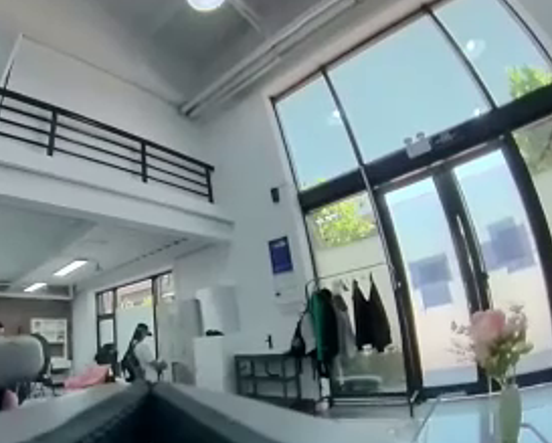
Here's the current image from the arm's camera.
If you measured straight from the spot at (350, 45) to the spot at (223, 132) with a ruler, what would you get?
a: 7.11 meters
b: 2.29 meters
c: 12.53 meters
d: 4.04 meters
b: 2.29 meters
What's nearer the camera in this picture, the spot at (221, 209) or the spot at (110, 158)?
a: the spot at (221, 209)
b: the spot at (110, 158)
b: the spot at (110, 158)
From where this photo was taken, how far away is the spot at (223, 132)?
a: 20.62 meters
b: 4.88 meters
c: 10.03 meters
b: 4.88 meters
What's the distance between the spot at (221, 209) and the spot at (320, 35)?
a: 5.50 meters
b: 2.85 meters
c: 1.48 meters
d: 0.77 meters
b: 2.85 meters
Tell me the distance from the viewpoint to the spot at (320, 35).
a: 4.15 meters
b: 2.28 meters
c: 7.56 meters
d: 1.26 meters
a: 4.15 meters
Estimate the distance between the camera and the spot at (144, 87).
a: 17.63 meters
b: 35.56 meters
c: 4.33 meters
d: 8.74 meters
c: 4.33 meters
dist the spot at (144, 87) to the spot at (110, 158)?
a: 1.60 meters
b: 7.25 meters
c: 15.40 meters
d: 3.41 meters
a: 1.60 meters
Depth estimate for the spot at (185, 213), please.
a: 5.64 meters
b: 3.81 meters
b: 3.81 meters
